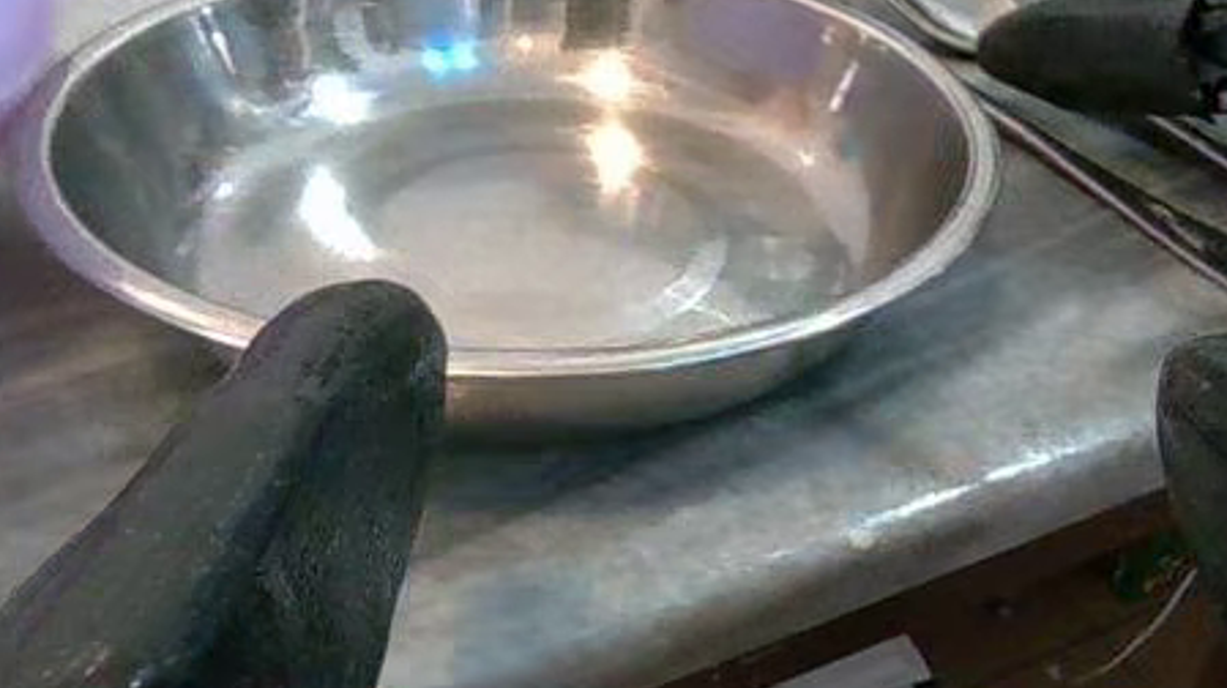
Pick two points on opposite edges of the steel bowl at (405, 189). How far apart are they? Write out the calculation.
Actual size ≈ 15.0 cm
Endpoints: (20, 189), (998, 189)
Apparent size = 998 − 20 = 978 px
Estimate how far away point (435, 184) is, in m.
0.221
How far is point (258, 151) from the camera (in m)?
0.207
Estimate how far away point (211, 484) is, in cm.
6.6
